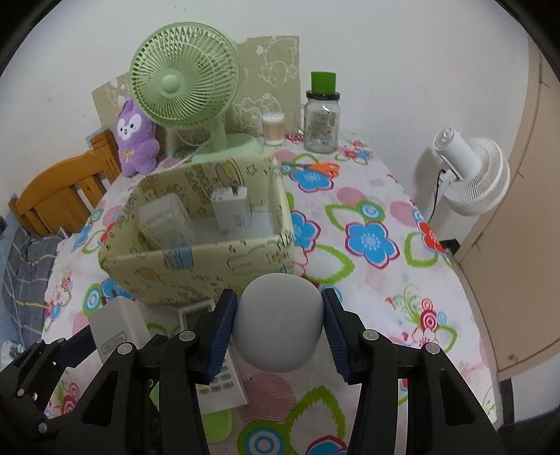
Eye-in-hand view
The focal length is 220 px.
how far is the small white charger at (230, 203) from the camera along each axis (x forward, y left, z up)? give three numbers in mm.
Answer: [263, 60, 46]
